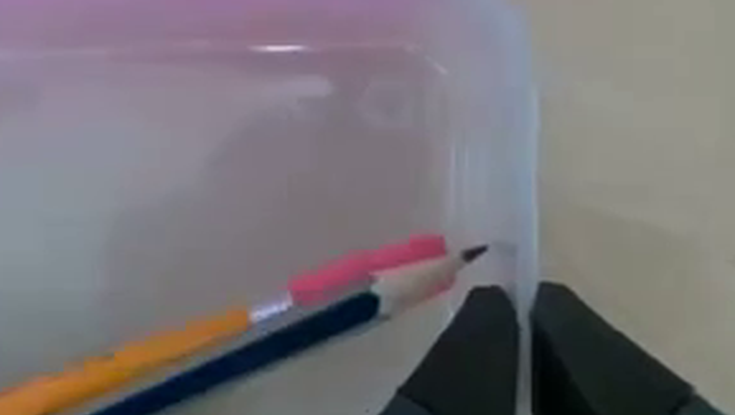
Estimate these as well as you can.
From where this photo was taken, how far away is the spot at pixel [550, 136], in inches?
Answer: 6
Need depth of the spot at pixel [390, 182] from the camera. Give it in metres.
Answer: 0.14
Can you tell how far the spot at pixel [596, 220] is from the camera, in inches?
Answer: 6
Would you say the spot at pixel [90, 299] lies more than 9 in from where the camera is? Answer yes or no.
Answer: no
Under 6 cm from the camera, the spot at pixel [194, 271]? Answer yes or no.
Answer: no
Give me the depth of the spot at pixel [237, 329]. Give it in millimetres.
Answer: 120
